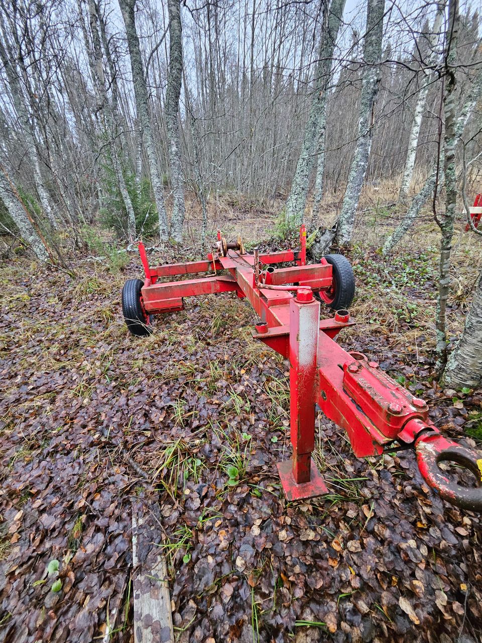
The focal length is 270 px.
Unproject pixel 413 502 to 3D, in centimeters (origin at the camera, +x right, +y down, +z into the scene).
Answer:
(122, 128, 192)

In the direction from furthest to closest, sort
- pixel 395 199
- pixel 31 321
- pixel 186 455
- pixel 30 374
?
pixel 395 199
pixel 31 321
pixel 30 374
pixel 186 455

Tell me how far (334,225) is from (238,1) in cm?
1138

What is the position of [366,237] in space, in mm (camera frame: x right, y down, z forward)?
(3543, -2369, 7645)

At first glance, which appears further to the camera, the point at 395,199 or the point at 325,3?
the point at 395,199

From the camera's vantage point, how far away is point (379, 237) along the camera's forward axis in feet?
24.8

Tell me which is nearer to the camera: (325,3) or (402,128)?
(325,3)

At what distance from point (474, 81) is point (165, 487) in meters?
7.22

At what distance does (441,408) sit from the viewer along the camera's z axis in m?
2.35

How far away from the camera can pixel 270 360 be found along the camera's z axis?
135 inches

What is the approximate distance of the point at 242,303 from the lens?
15.9 ft

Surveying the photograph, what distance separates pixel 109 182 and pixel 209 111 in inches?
337

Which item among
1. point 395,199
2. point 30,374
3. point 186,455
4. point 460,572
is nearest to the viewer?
point 460,572

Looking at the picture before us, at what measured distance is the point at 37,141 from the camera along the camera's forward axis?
719 centimetres

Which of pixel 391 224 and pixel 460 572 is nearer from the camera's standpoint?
pixel 460 572

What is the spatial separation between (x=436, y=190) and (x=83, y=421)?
12.5 feet

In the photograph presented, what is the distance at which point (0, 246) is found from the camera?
28.7ft

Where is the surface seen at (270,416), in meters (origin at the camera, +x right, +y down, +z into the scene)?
(0.30, 0.96, 2.75)

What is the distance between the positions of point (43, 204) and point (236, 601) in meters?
10.8

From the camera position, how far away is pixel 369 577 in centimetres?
165

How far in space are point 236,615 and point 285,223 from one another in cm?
683

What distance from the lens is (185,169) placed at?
45.4 feet

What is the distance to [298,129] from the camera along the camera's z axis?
14023 millimetres
